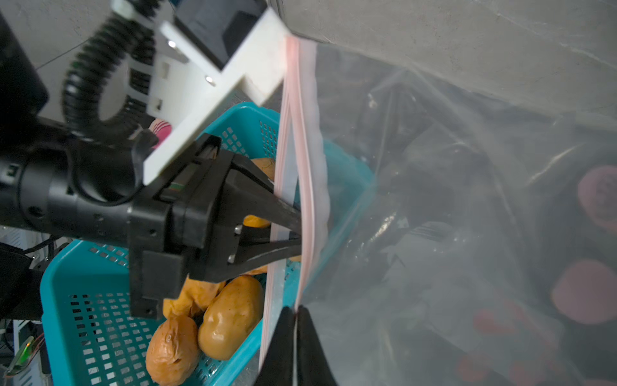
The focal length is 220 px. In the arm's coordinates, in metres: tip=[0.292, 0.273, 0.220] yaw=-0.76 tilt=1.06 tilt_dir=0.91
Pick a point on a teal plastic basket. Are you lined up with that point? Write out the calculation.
Teal plastic basket: pixel (97, 339)
Where the gripper would land if it went straight down: (298, 316)
Offset right in the picture ≈ -0.249 m
Offset up in the picture ≈ -0.006 m
Picture right, in the arm's axes = (cos(yaw), sin(yaw)) = (cos(-0.76), sin(-0.76)) = (0.725, -0.689)
Picture up, in the arm's axes = (-sin(yaw), cos(yaw)) = (0.689, 0.725)
Move = offset right × picture right + offset up × picture up = -0.249 × (0.725, -0.689) + (-0.006) × (0.689, 0.725) = (-0.185, 0.167) m
Goal = tip + move = (0.292, 0.273) + (-0.185, 0.167) = (0.107, 0.440) m
Distance to move = √((-0.185)² + 0.167²) = 0.249 m
Lined up (within 0.02 m)? 0.249 ≥ 0.02, so no
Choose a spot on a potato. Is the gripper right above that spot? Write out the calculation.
Potato: pixel (234, 312)
Where the gripper would land if it went straight down: (298, 316)
Offset right in the picture ≈ -0.101 m
Offset up in the picture ≈ 0.020 m
Picture right, in the arm's axes = (cos(yaw), sin(yaw)) = (cos(-0.76), sin(-0.76)) = (0.725, -0.689)
Picture up, in the arm's axes = (-sin(yaw), cos(yaw)) = (0.689, 0.725)
Move = offset right × picture right + offset up × picture up = -0.101 × (0.725, -0.689) + 0.020 × (0.689, 0.725) = (-0.059, 0.084) m
Goal = tip + move = (0.292, 0.273) + (-0.059, 0.084) = (0.233, 0.357) m
Distance to move = √((-0.059)² + 0.084²) = 0.103 m
Lined up (within 0.02 m)? 0.103 ≥ 0.02, so no
